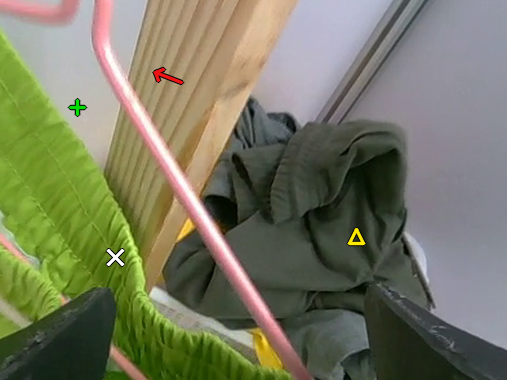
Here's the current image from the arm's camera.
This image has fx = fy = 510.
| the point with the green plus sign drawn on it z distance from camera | 0.504 m |
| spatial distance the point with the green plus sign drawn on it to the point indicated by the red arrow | 0.349 m |
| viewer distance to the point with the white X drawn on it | 0.202 m |
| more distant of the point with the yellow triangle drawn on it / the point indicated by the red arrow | the point with the yellow triangle drawn on it |
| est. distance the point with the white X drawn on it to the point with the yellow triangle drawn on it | 0.314 m |
